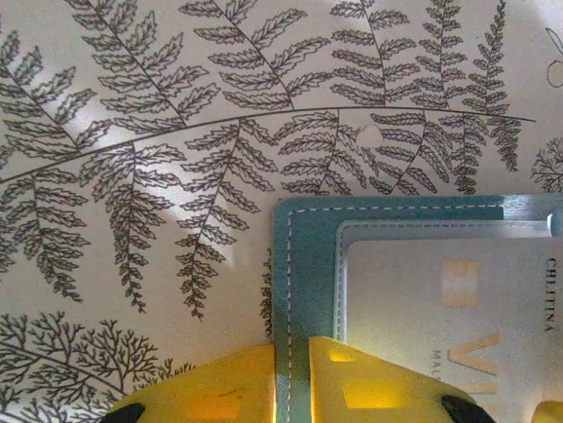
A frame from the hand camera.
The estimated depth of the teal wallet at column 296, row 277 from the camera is 9.1 cm.
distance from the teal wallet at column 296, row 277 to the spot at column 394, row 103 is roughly 5.0 cm
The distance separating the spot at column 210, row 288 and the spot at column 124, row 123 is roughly 4.0 cm.
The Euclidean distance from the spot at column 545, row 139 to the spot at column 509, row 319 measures 5.9 cm.
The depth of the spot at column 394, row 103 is 9.7 cm.
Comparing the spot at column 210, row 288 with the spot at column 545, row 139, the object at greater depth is the spot at column 545, row 139.
